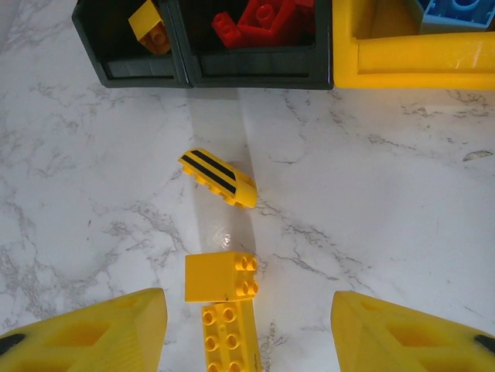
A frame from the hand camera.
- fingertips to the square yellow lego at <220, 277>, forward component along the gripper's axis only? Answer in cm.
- about 8.7 centimetres
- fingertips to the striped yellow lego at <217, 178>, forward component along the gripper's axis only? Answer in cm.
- about 13.3 centimetres
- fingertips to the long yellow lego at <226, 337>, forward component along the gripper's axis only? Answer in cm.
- about 6.8 centimetres
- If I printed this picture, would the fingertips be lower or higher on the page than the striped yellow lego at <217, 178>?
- lower
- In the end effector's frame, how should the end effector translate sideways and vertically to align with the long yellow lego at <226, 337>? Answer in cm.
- 1.5 centimetres left, 9.7 centimetres down
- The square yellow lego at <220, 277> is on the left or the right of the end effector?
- left
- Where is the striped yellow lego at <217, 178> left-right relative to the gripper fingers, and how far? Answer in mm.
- 23 millimetres left
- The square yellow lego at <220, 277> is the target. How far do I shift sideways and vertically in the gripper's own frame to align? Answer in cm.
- 1.9 centimetres left, 6.4 centimetres down
